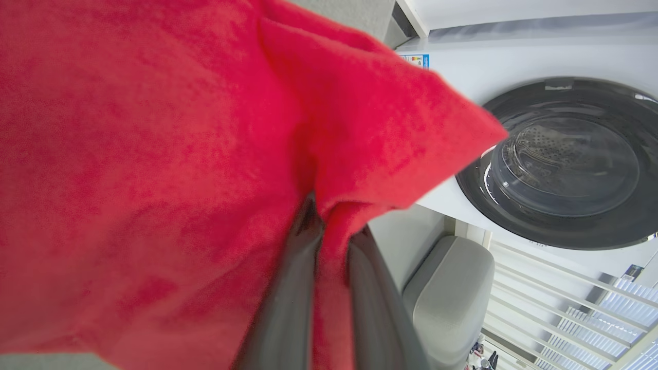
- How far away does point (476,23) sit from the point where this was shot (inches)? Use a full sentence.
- Relative to the camera, point (476,23) sits at a depth of 25.8 inches.
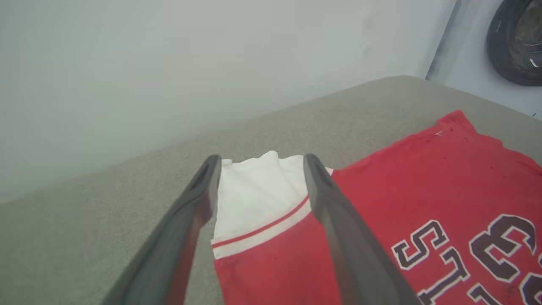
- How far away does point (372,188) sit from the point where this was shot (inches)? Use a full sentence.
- Relative to the camera, point (372,188) sits at a depth of 9.8 inches.
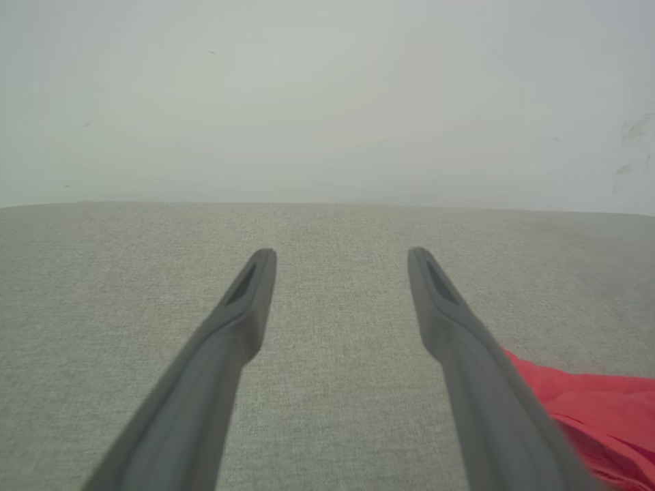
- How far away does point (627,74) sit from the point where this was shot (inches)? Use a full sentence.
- Relative to the camera, point (627,74) sits at a depth of 22.2 inches.
